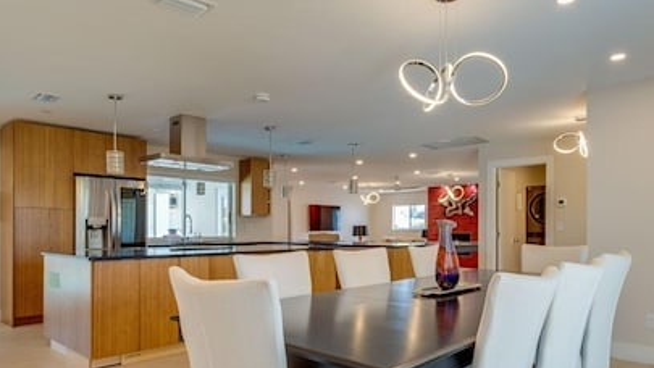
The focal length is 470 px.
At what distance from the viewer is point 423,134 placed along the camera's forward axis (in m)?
6.41

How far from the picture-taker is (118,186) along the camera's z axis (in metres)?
6.34

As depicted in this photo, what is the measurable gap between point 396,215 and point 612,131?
38.5 feet

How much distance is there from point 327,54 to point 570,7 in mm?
1572

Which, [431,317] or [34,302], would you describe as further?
[34,302]

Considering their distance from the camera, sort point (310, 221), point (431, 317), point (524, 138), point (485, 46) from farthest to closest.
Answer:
point (310, 221) → point (524, 138) → point (485, 46) → point (431, 317)

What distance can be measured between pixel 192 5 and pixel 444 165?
7.61 m

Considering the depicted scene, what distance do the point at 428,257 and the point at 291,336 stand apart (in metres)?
2.57

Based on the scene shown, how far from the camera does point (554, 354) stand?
6.12ft

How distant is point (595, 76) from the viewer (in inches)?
155

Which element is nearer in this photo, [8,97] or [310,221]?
[8,97]

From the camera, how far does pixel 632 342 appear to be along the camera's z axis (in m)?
3.87

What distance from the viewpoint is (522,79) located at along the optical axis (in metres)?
4.04

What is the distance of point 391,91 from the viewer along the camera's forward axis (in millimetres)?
4396

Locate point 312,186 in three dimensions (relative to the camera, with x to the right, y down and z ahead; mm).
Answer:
(-405, 107, 13376)

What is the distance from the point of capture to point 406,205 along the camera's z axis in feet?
51.2

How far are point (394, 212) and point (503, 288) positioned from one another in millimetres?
14528

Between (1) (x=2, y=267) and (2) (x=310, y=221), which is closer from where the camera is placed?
(1) (x=2, y=267)

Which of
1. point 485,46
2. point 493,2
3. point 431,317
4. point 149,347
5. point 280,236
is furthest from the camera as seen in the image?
point 280,236

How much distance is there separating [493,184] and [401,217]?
8873mm

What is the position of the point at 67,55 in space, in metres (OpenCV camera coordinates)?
(-1.90, -0.93, 3.55)

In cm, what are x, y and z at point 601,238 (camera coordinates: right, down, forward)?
(246, 49, 411)

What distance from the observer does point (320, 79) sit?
13.3 feet
